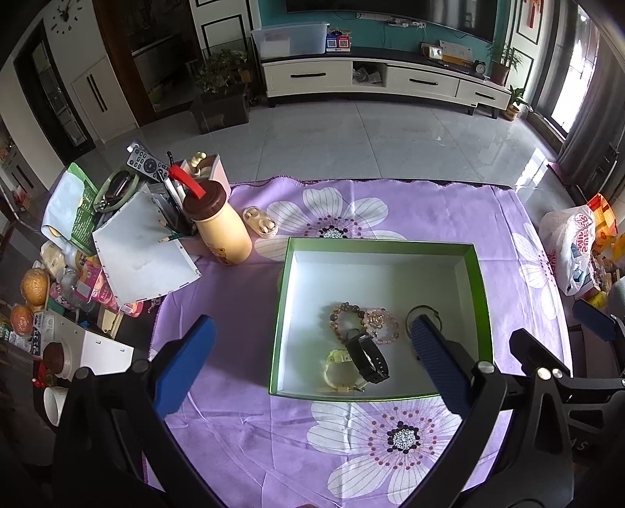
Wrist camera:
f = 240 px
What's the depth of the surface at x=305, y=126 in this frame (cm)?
137.1 cm
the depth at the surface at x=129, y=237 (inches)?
12.9 in
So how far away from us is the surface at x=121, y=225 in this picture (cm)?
32.8 cm
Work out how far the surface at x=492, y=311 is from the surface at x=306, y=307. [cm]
31.5 cm
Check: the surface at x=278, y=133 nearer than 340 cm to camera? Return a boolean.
true
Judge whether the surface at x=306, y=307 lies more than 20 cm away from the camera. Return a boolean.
true
